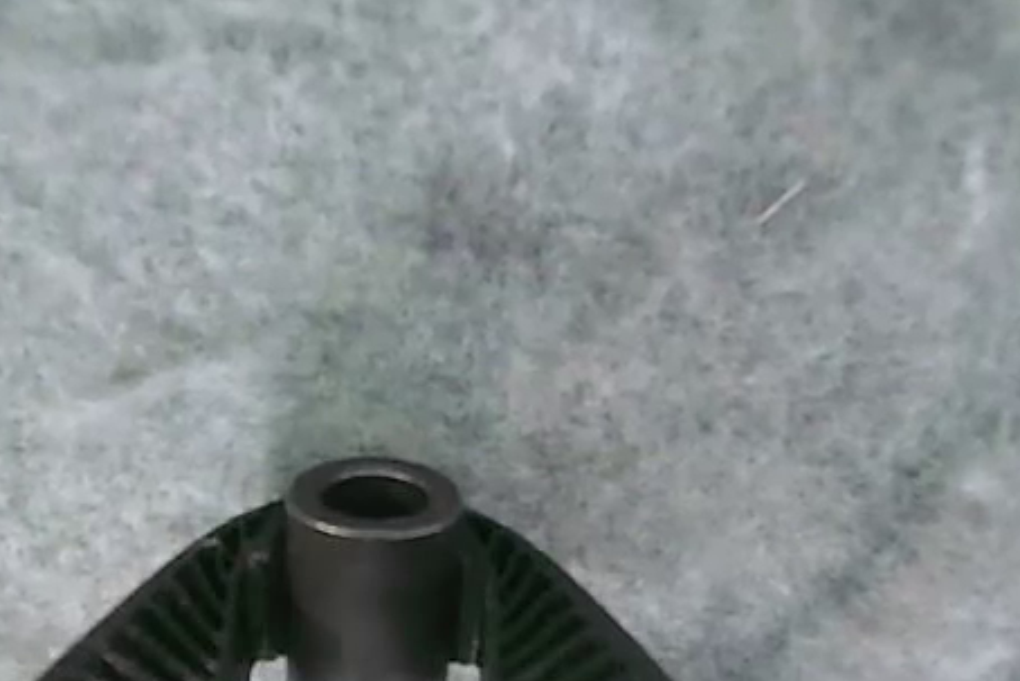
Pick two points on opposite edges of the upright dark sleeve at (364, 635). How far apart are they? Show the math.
Physical span ≈ 1.8 cm
Endpoints: (288, 632), (456, 640)
Apparent span = √((456 - 288)² + (640 - 632)²) = 168 px
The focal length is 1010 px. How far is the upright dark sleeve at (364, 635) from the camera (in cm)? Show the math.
Distance from the camera = focal length · physical span / apparent span = 1010 · 1.8 / 168 = 10.8 cm
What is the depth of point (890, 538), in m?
0.121
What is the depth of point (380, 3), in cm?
10.2
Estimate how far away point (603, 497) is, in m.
0.121
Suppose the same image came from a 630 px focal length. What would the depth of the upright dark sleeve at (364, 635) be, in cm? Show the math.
Distance from the camera = focal length · physical span / apparent span = 630 · 1.8 / 168 = 6.8 cm
